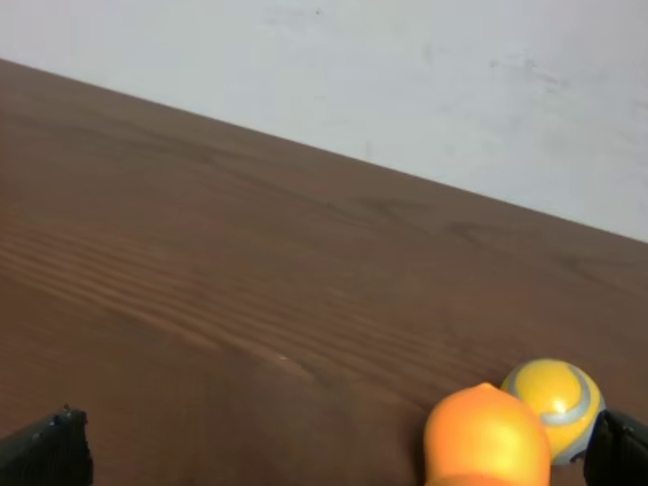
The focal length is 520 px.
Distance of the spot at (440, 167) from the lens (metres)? Somewhere near 0.602 metres.
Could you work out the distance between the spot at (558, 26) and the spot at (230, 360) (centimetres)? Estimated: 44.0 centimetres.
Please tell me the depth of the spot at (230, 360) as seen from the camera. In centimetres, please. I'd estimate 32.2 centimetres.
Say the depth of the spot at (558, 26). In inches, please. Somewhere near 19.8 inches.
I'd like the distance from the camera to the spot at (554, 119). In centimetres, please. Depth: 54.7 centimetres.
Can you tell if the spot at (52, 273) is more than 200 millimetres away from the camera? Yes
